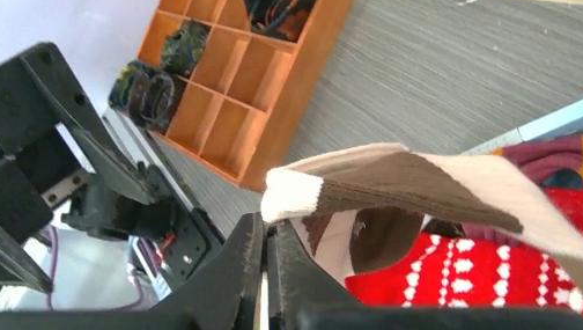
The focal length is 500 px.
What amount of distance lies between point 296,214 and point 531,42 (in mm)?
382

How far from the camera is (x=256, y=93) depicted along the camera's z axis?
646mm

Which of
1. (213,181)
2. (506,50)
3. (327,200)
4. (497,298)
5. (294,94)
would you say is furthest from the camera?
(213,181)

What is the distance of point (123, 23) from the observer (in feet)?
2.721

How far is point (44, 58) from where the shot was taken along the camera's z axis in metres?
0.300

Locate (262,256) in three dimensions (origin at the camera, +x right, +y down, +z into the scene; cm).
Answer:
(-0.7, 2.0, 10.9)

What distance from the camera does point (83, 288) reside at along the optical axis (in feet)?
2.690

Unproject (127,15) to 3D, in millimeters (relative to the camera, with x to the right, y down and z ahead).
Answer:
(-275, -251, 828)

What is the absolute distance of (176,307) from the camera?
7.6 centimetres

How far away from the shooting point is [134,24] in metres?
0.843

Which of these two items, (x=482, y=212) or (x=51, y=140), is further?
(x=51, y=140)

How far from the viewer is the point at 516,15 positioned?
17.93 inches

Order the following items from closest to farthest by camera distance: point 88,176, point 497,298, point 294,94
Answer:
point 497,298 → point 88,176 → point 294,94

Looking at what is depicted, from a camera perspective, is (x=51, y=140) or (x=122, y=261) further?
(x=122, y=261)

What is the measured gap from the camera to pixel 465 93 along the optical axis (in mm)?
470

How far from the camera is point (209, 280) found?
9.2 cm

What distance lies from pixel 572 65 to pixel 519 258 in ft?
0.629

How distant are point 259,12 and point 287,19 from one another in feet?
0.183

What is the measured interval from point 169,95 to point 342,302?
25.74 inches

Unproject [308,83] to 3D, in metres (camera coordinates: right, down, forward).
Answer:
(0.019, -0.094, 0.585)

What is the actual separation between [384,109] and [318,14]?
133 mm

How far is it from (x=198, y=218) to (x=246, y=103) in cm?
16.6

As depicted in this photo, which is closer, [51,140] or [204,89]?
[51,140]
